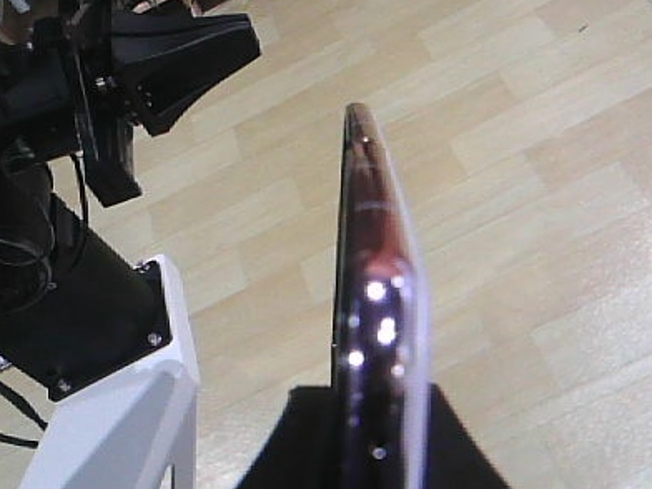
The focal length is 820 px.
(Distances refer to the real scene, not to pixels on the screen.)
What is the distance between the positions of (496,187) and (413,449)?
1.502 meters

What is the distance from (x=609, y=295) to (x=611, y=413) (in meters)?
0.206

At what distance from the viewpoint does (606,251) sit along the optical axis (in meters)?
1.373

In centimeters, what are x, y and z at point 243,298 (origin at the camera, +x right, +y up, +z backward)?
(-16.4, -10.8, -164.7)

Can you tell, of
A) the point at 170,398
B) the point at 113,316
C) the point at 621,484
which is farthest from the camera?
the point at 621,484

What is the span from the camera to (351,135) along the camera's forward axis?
0.483 feet

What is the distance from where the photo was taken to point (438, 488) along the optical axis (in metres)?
0.089

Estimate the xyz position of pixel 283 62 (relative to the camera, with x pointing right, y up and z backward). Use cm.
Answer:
(-10.5, 45.6, -206.1)

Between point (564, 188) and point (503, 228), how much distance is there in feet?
0.439

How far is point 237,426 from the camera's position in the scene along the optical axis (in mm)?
1472

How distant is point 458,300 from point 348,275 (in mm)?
1363

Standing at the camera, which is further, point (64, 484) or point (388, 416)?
point (64, 484)

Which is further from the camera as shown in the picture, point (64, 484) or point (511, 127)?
point (511, 127)

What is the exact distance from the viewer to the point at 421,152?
1.688 m

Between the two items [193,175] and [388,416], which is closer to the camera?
[388,416]

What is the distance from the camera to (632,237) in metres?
1.369

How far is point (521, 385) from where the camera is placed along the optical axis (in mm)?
1298

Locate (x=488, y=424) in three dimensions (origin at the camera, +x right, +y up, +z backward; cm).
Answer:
(25.5, -28.4, -128.3)

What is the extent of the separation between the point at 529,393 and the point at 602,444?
0.138 m

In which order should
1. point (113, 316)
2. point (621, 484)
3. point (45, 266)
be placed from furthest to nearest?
point (621, 484), point (113, 316), point (45, 266)

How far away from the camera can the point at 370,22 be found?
2.014 m

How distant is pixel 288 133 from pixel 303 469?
5.973ft

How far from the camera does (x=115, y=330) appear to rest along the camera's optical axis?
0.503 m
